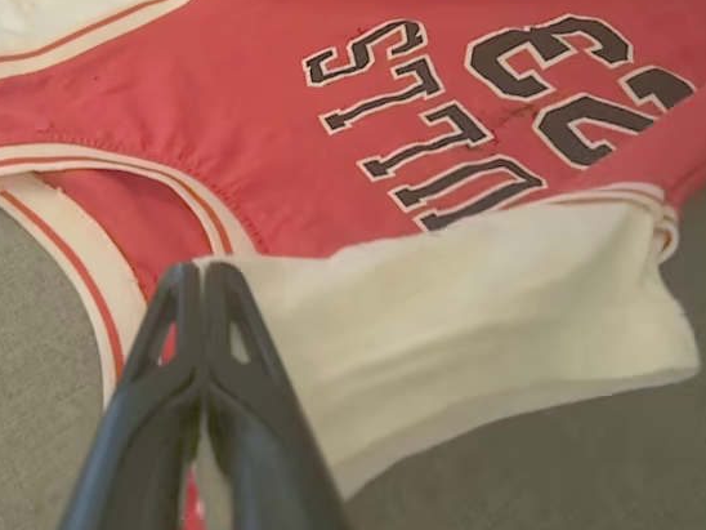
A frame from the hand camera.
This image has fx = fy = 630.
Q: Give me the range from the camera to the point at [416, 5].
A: 0.330 metres
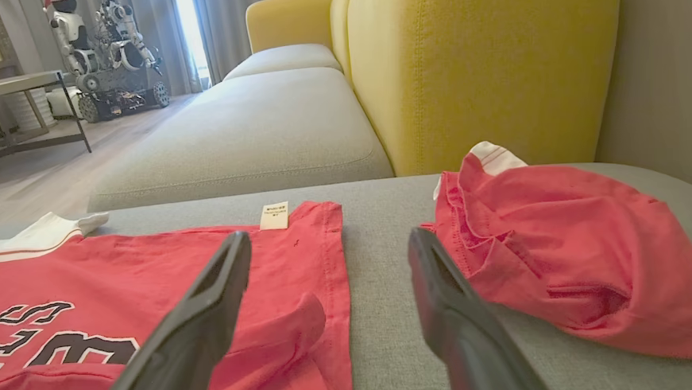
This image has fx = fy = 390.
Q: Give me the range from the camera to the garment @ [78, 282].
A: 0.309 metres
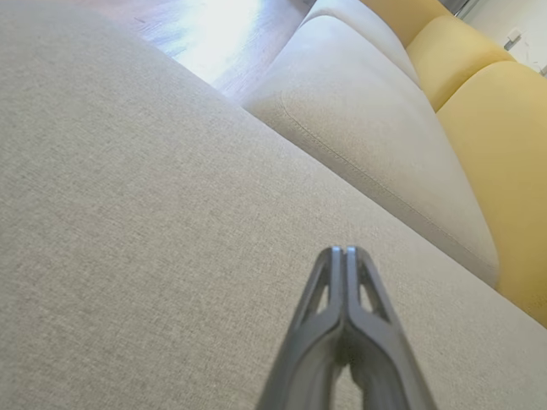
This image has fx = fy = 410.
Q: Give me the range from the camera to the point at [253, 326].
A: 0.244 metres
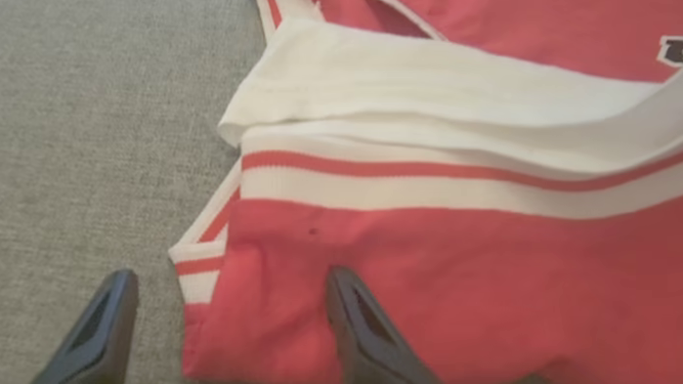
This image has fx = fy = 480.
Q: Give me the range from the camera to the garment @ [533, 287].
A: 0.115 metres
